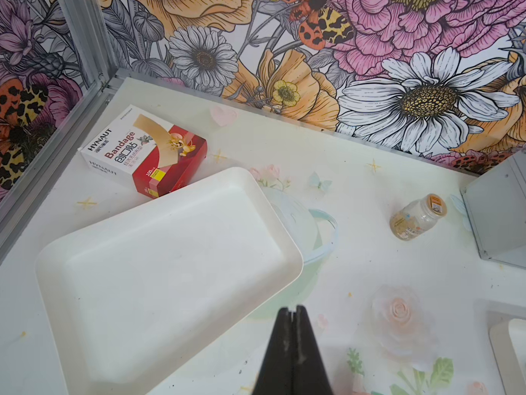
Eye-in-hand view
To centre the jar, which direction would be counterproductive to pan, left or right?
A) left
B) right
A
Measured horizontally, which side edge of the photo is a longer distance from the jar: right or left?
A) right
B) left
B
